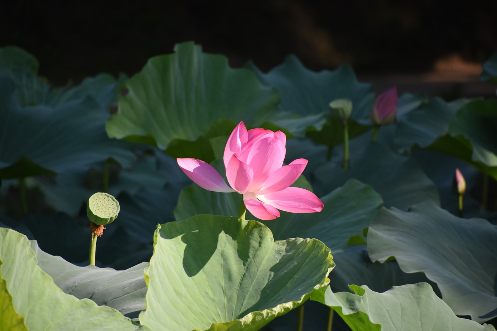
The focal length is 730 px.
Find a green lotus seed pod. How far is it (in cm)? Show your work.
Pixel: (102, 208)
Opposite edges: (86, 211), (119, 205)
Span in pixels = sqrt((119 - 86)^2 + (211 - 205)^2) = 34 px
True span ≈ 4.5 cm
Distance from the camera = focal length * true span / span in pixels = 730 * 4.5 / 34 = 96.6 cm
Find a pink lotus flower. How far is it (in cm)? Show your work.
Pixel: (256, 174)
Opposite edges: (178, 158), (323, 205)
Span in pixels = sqrt((323 - 178)^2 + (205 - 158)^2) = 152 px
True span ≈ 20.9 cm
Distance from the camera = focal length * true span / span in pixels = 730 * 20.9 / 152 = 100.4 cm
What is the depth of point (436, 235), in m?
1.329
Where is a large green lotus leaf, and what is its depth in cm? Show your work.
Pixel: (227, 274)
Opposite edges: (147, 281), (333, 264)
Span in pixels = sqrt((333 - 147)^2 + (281 - 264)^2) = 187 px
True span ≈ 26.2 cm
Distance from the camera = focal length * true span / span in pixels = 730 * 26.2 / 187 = 102.3 cm
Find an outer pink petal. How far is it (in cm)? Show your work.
Pixel: (294, 200)
Opposite edges: (257, 196), (323, 205)
Span in pixels = sqrt((323 - 257)^2 + (205 - 196)^2) = 67 px
True span ≈ 9.2 cm
Distance from the camera = focal length * true span / span in pixels = 730 * 9.2 / 67 = 100.2 cm
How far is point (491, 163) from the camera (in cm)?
169.9
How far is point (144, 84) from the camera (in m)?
1.847
